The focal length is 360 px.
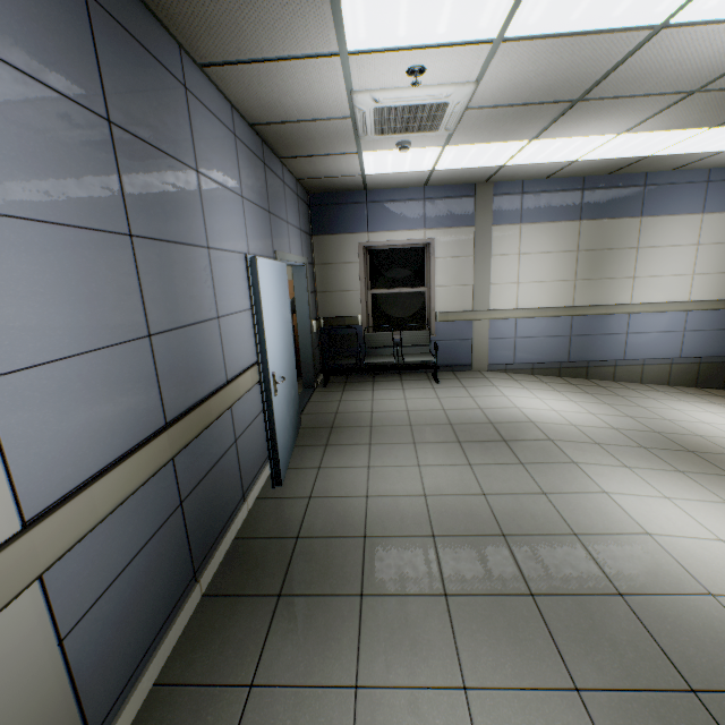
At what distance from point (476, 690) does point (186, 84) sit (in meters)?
3.72

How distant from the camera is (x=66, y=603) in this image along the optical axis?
1.32 metres

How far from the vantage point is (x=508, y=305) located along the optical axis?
6617mm

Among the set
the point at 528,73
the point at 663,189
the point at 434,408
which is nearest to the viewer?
the point at 528,73

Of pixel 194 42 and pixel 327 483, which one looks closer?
pixel 194 42

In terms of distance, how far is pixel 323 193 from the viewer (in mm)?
6312

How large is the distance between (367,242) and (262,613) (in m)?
5.67

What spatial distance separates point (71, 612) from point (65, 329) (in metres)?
1.05

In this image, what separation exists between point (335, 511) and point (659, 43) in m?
4.08

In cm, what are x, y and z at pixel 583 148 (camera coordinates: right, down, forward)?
(282, -272, 461)

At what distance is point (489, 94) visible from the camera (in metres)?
3.05

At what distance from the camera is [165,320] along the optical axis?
2000 millimetres

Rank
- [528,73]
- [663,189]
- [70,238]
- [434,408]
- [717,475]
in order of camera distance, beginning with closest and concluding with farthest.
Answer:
[70,238]
[528,73]
[717,475]
[434,408]
[663,189]

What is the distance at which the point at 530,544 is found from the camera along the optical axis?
2512 mm

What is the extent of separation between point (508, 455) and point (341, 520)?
188 centimetres

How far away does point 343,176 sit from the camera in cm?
534

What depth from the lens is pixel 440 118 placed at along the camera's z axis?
333 cm

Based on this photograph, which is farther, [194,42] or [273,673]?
[194,42]

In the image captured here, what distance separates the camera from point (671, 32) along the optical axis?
7.66 feet

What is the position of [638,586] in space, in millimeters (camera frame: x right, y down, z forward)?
(1632, 1324, 2145)

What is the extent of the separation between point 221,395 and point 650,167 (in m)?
7.12

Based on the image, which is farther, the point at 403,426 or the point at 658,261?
the point at 658,261

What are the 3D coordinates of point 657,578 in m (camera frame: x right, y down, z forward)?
(1.78, 1.30, 2.19)
